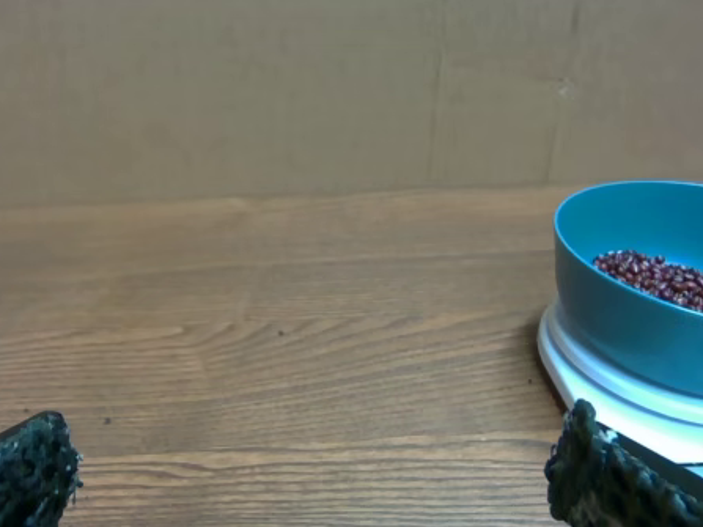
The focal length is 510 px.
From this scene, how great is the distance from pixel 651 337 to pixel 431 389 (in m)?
0.131

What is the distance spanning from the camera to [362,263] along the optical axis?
473 mm

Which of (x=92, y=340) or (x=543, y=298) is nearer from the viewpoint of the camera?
(x=92, y=340)

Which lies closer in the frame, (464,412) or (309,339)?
(464,412)

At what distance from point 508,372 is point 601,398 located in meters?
0.065

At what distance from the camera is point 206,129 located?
1.869ft

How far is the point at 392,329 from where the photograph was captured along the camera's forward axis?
390mm

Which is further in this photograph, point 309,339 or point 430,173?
point 430,173

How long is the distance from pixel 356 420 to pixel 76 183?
0.466 meters

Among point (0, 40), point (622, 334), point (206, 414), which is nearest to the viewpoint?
point (622, 334)

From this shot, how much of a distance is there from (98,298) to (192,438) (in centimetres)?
18.8

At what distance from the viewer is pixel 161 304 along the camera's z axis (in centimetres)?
41.5

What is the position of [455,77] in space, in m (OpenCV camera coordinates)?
(0.114, -0.205, 0.569)

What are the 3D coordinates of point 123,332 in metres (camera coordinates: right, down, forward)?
(-0.176, 0.053, 0.384)

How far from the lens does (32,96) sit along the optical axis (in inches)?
20.98

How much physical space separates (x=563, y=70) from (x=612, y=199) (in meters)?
0.275

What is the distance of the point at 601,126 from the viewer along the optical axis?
612mm

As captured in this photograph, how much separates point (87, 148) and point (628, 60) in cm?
61.7

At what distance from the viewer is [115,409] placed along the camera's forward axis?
317mm

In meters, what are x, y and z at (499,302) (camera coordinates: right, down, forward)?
(0.119, 0.032, 0.420)

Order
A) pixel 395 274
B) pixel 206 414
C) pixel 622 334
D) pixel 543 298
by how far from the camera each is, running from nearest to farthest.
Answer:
pixel 622 334 → pixel 206 414 → pixel 543 298 → pixel 395 274

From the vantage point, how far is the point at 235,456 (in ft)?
0.949

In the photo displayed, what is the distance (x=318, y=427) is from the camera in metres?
0.308
